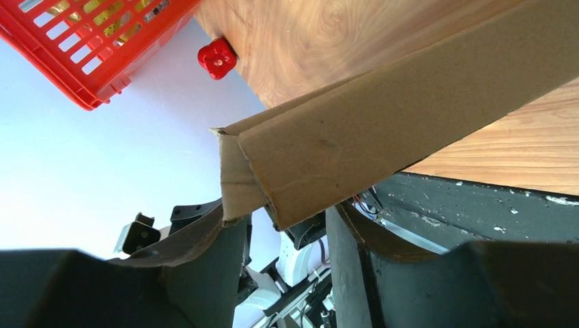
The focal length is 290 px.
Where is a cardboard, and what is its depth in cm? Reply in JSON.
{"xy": [324, 145], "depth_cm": 9.6}
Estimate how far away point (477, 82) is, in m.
0.10
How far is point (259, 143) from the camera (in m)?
0.09
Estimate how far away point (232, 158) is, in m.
0.10
